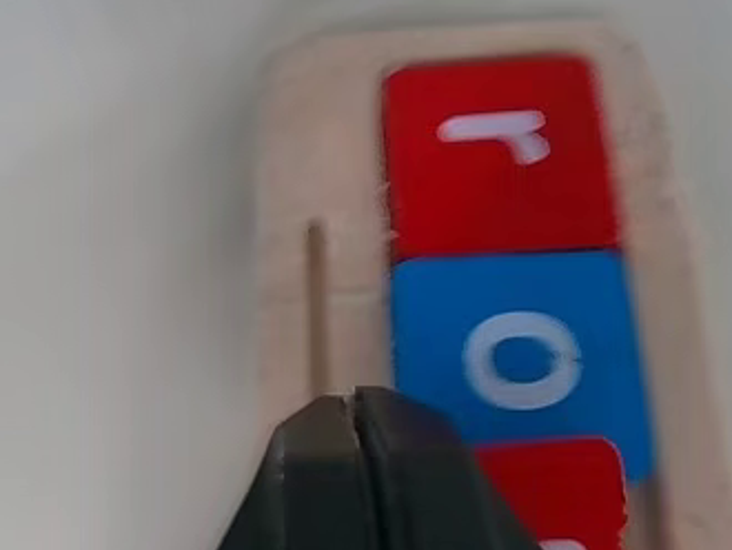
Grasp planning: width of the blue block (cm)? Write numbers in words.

three centimetres

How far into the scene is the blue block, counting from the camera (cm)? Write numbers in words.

eleven centimetres

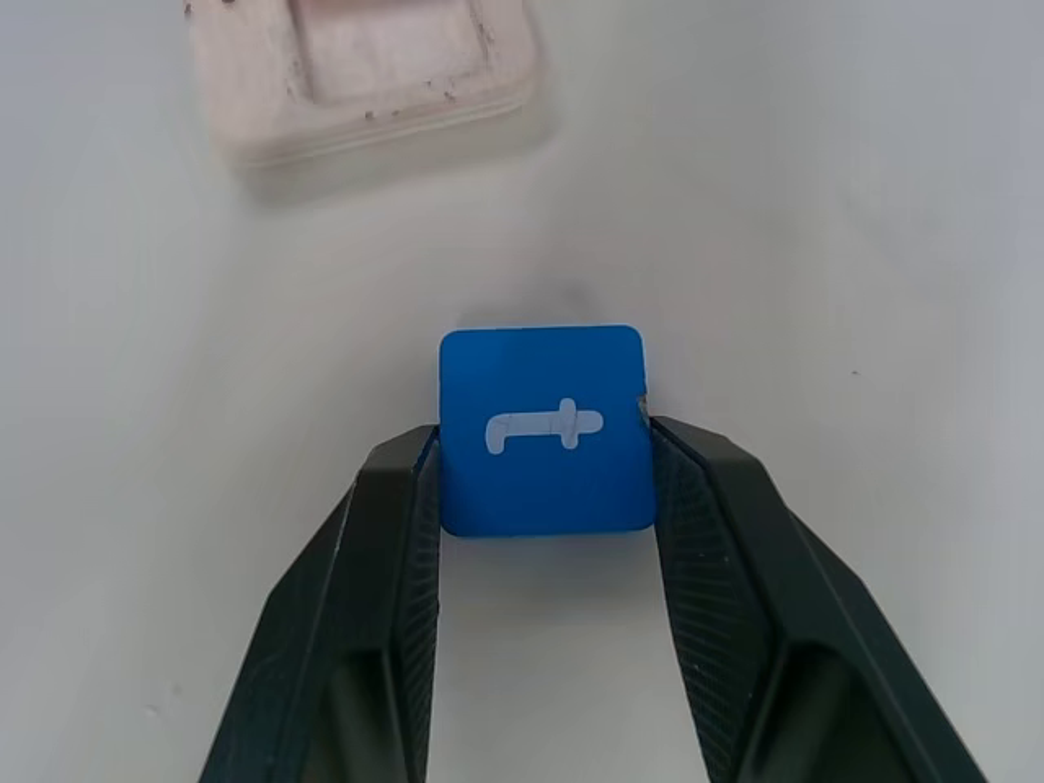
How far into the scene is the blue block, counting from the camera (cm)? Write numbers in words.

nine centimetres

